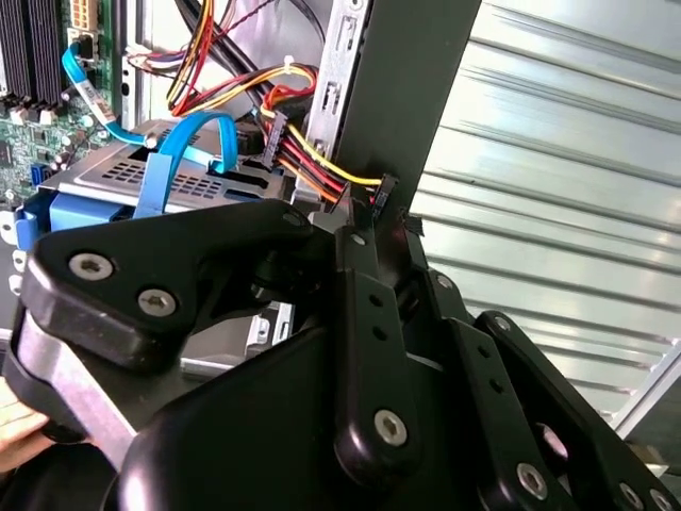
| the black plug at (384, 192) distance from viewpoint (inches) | 6.5 |
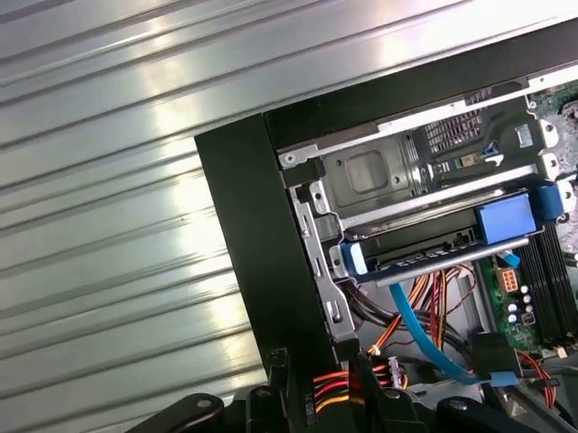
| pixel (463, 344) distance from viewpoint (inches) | 11.4 |
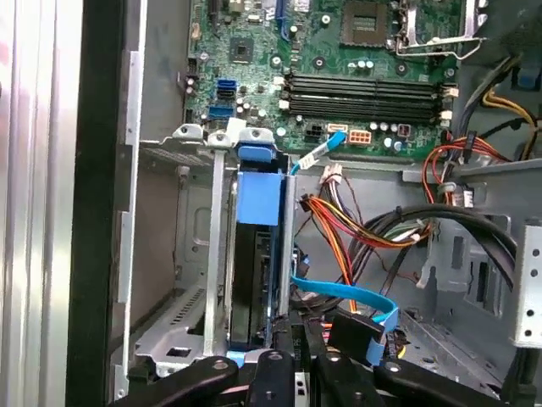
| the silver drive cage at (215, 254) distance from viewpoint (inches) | 7.0 |
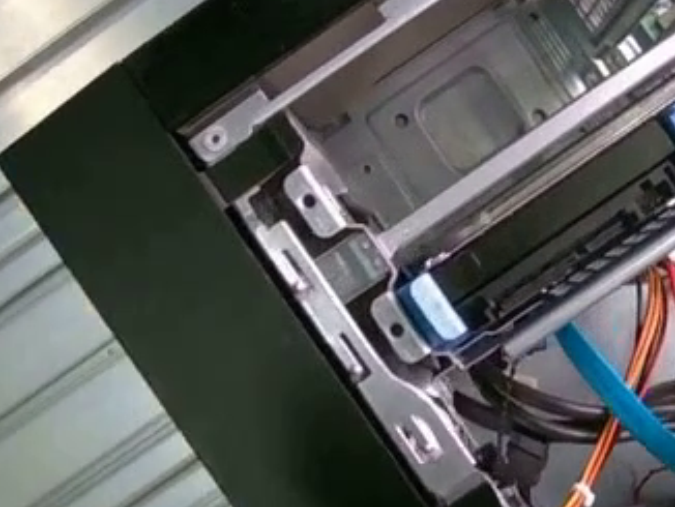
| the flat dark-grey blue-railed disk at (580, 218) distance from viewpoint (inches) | 7.6 |
